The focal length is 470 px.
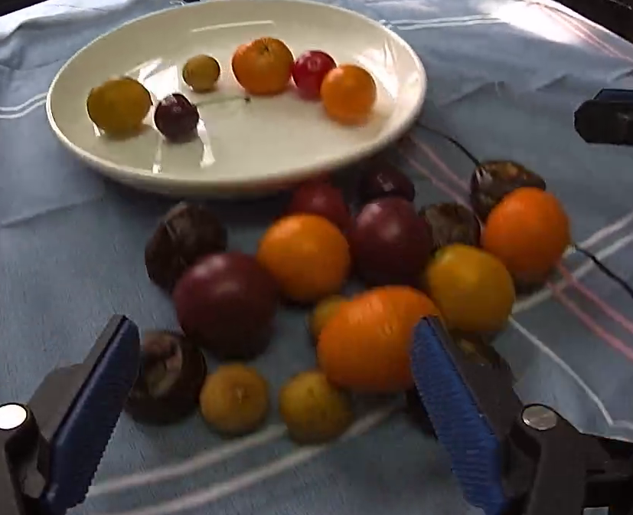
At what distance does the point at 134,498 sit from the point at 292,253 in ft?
0.378

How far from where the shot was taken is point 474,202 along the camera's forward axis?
24.6 cm

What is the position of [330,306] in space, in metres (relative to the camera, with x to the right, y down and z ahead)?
(0.006, 0.020, 0.189)

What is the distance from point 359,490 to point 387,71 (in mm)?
273

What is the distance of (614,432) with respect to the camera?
0.504 ft

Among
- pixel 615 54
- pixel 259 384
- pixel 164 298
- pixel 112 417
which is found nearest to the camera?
pixel 112 417

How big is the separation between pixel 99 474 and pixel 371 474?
0.330ft

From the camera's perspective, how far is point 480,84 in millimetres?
332

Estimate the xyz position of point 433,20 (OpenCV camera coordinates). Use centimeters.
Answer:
(12.9, -24.5, 44.0)

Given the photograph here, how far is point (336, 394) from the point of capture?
0.526 ft

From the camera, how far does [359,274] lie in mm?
210

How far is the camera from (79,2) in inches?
18.59

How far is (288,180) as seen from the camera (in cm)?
21.8

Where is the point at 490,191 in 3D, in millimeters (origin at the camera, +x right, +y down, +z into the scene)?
(93, -33, 237)

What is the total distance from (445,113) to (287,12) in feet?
0.551

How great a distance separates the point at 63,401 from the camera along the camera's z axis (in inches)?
2.98

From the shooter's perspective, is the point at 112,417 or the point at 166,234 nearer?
the point at 112,417

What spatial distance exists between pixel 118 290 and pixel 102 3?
451mm

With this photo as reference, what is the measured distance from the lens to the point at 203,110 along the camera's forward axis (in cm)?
29.7

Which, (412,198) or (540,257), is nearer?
(540,257)

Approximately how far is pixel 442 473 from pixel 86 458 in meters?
0.128

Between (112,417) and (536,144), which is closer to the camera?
(112,417)

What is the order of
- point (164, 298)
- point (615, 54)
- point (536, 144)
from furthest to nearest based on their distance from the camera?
point (615, 54), point (536, 144), point (164, 298)
